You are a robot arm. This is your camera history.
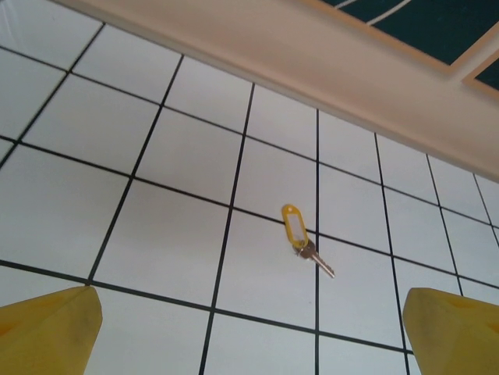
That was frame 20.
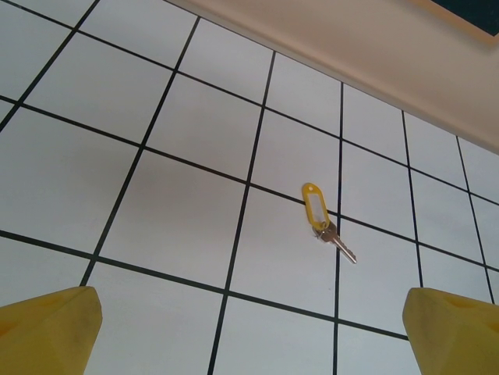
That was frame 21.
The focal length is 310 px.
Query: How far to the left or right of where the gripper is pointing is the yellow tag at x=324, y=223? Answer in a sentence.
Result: The lateral offset of the yellow tag at x=324, y=223 from the gripper fingertips is 0.069 meters right.
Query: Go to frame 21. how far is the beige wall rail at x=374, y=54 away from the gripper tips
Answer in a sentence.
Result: The separation between the fingertips and the beige wall rail at x=374, y=54 measures 0.424 meters.
